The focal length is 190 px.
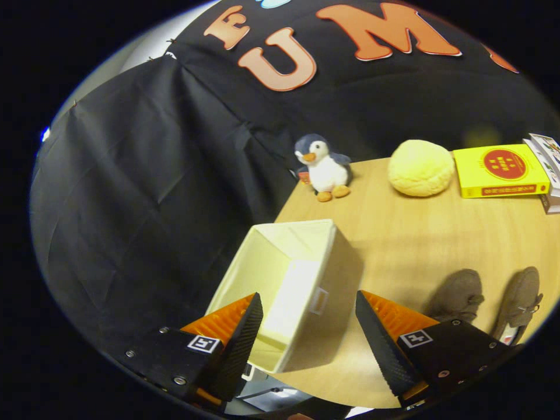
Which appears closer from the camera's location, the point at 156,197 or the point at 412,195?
the point at 412,195

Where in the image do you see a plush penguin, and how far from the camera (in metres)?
[324,167], 0.531 metres

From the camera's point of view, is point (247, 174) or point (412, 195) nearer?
point (412, 195)

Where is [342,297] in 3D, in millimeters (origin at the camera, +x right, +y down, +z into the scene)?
(93, 157, 257)

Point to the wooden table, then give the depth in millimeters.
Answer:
[424,233], 310 millimeters

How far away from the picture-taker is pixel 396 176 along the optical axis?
37.0 cm

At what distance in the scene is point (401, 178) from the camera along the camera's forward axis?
0.360 m

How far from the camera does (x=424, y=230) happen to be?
31.6 centimetres

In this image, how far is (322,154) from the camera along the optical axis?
0.508m

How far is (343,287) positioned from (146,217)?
79.0 centimetres

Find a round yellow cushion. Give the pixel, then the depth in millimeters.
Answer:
(420, 167), 317 millimeters

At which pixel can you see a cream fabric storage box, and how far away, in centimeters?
[310,259], 43.3 centimeters

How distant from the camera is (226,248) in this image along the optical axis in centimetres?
92.5

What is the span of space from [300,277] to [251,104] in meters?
0.877

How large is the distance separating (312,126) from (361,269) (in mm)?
684

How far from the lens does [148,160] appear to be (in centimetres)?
67.6

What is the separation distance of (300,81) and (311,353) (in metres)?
0.873

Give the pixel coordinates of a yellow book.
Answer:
[501,170]

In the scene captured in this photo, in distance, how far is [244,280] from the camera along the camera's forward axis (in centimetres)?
36.4

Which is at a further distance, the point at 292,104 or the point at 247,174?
the point at 247,174

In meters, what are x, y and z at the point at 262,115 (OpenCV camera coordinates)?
(-0.103, -0.528, 0.835)

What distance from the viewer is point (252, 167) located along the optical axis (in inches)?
38.73
